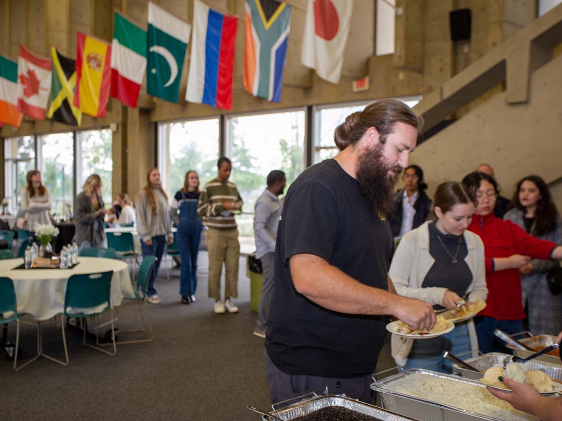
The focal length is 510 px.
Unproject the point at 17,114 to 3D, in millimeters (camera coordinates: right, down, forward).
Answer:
(-6369, -2308, 12419)

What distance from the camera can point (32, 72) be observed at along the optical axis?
452 inches

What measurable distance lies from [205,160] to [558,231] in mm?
10159

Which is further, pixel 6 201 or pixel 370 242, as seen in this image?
pixel 6 201

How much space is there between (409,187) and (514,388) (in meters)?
5.03

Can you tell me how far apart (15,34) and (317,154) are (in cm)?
1269

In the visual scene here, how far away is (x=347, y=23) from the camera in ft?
24.1

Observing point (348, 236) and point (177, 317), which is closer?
point (348, 236)

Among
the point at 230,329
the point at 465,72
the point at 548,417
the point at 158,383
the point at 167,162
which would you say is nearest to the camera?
the point at 548,417

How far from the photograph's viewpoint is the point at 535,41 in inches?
249

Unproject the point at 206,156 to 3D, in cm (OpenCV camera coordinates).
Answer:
(-193, -140, 1330)

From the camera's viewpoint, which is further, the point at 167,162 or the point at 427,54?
the point at 167,162

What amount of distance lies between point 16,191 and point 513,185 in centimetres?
1811

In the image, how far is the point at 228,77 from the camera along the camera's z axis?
7933 millimetres

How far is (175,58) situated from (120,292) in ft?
14.2

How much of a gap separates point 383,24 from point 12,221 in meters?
9.62

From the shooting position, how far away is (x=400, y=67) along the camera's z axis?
27.6 ft

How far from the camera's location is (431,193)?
7325mm

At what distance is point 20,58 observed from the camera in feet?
38.6

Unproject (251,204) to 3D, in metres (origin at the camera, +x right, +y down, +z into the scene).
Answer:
(-0.70, -0.15, 12.30)

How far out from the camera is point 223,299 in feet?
24.5

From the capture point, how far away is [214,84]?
7824mm

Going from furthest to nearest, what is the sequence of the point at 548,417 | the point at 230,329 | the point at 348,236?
the point at 230,329
the point at 348,236
the point at 548,417
